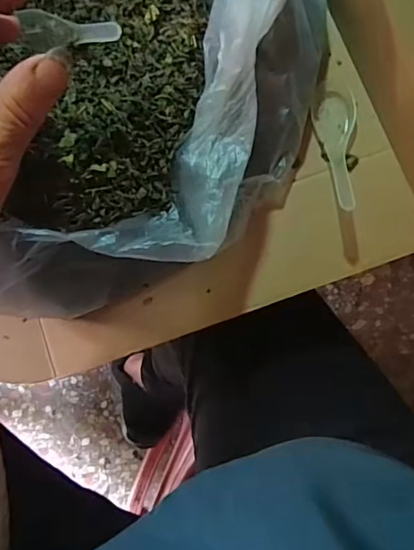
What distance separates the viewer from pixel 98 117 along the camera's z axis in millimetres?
297

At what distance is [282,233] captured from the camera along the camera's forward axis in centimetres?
37.4

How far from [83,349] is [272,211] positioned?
170 mm

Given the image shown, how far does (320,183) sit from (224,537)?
0.25 metres

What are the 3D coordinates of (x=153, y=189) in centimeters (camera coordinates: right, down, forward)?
(-3.3, -5.2, 30.8)

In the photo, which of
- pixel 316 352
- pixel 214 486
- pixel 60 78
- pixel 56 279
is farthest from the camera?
pixel 316 352

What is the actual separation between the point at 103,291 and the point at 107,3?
0.19 m

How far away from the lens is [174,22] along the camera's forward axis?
0.32m

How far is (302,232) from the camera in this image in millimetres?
374

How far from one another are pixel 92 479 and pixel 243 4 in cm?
80.3

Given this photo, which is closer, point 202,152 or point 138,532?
point 138,532

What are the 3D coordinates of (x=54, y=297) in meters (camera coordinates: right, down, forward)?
(-0.101, 0.015, 0.334)

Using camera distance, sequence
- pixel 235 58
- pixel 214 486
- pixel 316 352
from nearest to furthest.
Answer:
pixel 214 486 < pixel 235 58 < pixel 316 352

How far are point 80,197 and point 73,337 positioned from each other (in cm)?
11.2

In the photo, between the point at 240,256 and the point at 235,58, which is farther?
the point at 240,256

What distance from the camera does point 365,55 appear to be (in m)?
0.37

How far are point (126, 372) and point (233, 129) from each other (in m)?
0.56

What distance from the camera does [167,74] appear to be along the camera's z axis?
315mm

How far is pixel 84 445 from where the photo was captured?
0.88 m

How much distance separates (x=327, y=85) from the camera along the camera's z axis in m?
0.39

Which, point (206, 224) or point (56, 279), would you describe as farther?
point (56, 279)

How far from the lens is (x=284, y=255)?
374 millimetres

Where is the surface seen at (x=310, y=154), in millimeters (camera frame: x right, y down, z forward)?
(78, -91, 381)
